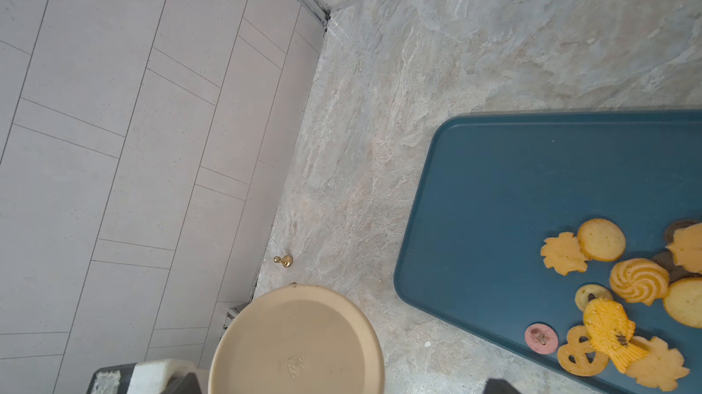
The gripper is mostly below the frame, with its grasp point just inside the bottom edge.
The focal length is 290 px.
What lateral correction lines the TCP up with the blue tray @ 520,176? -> 23.0 centimeters right.
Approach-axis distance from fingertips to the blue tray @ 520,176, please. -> ~30.3 centimeters.
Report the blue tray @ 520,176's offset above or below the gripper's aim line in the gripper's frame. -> 3.0 centimeters down.
